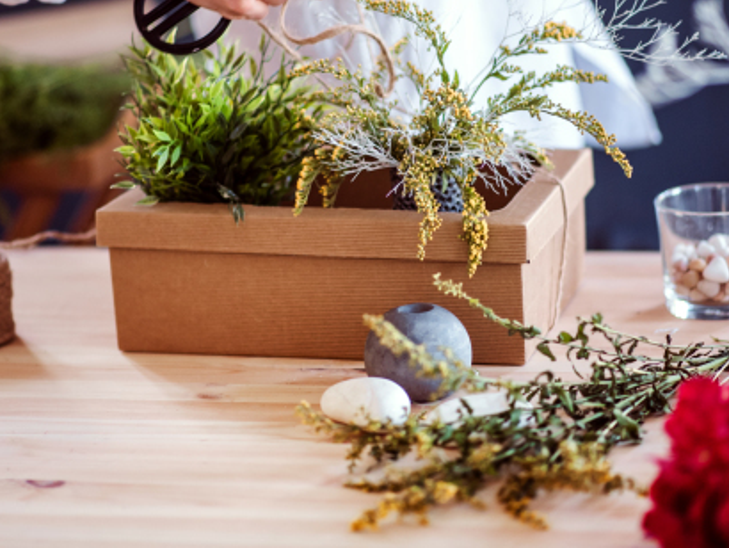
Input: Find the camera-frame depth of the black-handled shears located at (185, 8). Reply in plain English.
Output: It's 41.2 inches away.
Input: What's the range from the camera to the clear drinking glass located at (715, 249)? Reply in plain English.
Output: Roughly 40.1 inches from the viewpoint.
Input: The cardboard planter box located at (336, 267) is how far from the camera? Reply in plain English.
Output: 39.4 inches.
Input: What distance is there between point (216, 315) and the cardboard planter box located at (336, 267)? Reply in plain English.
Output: Looks like 3.8 inches.
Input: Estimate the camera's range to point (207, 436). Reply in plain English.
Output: Estimated at 36.2 inches.
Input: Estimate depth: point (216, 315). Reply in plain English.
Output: Depth: 40.5 inches.
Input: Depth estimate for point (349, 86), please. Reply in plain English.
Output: It's roughly 39.6 inches from the lens.
